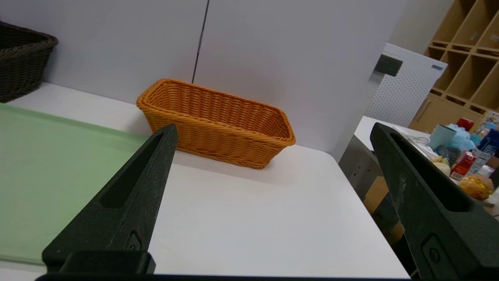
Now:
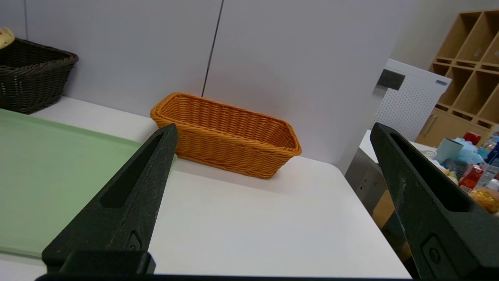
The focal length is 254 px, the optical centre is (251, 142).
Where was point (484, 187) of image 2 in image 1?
[475, 174]
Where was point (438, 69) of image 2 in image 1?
[434, 53]
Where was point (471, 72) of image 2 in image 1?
[466, 56]
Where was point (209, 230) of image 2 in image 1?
[200, 225]
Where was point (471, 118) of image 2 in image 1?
[463, 103]
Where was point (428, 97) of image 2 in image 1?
[423, 83]
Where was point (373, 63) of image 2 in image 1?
[370, 48]
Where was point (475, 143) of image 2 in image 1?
[467, 129]
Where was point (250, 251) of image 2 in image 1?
[242, 246]
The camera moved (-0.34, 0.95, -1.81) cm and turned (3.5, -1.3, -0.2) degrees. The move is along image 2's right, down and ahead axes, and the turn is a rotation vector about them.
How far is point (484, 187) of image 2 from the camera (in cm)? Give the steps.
In image 1: (475, 174)
Lens distortion: small
Corrected for the turn = (475, 174) rotated by (-3.5, 1.3, 0.2) degrees = (488, 192)
Parallax in y = 192 - 187 = 5 px, too small to triangulate
Depth by eye ~ 77.6 cm
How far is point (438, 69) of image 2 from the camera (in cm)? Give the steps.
In image 1: (434, 53)
Lens distortion: small
Corrected for the turn = (434, 53) rotated by (-3.5, 1.3, 0.2) degrees = (440, 69)
Parallax in x = 440 - 438 = 2 px, too small to triangulate
Depth by eye ~ 284.8 cm
